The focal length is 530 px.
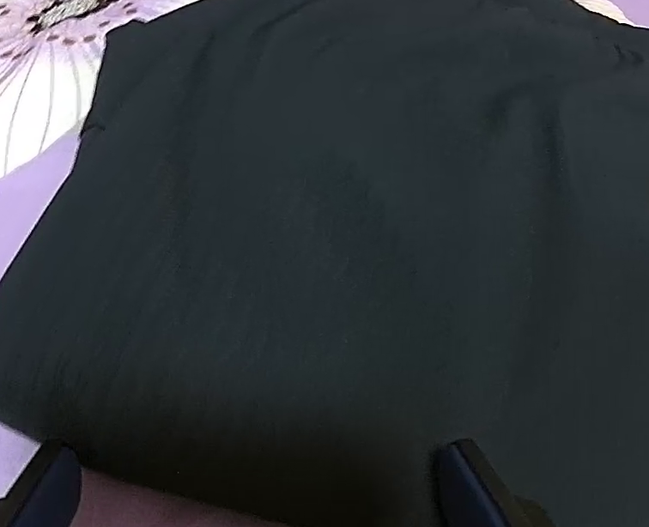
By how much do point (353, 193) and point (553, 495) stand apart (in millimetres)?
98

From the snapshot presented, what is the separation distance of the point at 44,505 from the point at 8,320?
2.18 inches

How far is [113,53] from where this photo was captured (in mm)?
193

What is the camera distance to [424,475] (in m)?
0.114

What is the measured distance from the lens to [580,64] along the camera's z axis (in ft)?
0.707

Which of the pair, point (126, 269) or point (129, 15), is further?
point (129, 15)

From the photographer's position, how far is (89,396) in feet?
0.369

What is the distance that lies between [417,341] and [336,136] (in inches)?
2.72

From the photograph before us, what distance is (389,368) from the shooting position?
12.5 centimetres

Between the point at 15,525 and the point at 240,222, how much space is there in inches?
3.75

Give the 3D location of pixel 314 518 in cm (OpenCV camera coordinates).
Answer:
(-0.1, 5.7, 10.9)

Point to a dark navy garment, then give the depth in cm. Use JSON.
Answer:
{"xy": [434, 228], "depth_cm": 14.7}

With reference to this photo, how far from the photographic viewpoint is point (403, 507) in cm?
11.1

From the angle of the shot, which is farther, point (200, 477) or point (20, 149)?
point (20, 149)

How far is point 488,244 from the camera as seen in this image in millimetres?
146

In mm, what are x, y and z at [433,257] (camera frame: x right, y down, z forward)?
(30, -2, 142)

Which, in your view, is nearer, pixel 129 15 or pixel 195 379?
pixel 195 379

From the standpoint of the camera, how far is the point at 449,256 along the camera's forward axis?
143 mm
